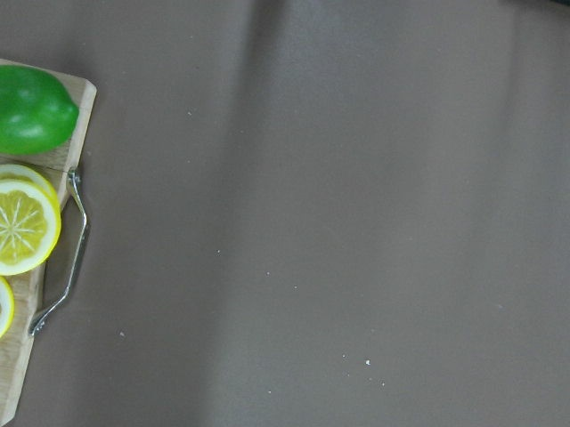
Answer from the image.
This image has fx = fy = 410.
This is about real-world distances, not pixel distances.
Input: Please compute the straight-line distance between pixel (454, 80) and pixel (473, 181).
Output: 3.0 inches
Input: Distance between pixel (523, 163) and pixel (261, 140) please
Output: 7.7 inches
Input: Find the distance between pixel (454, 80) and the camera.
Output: 12.0 inches
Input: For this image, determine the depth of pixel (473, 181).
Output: 11.9 inches
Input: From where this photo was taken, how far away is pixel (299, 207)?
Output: 11.6 inches
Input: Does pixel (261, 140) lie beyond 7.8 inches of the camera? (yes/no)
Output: yes
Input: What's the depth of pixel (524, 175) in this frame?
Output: 12.0 inches
